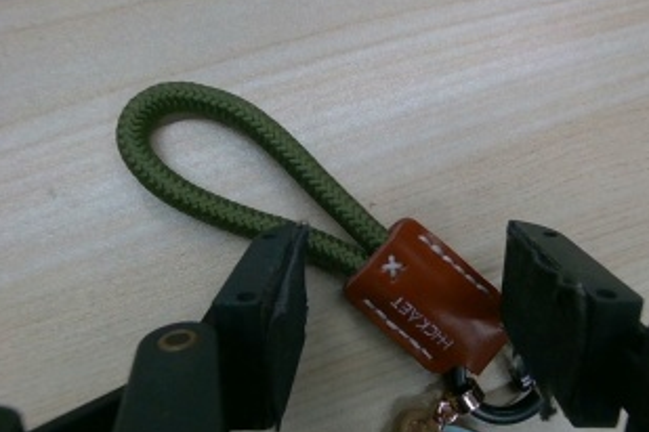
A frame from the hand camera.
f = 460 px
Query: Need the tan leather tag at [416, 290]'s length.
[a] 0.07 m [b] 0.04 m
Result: b
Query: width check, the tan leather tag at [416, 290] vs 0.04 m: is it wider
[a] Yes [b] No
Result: b
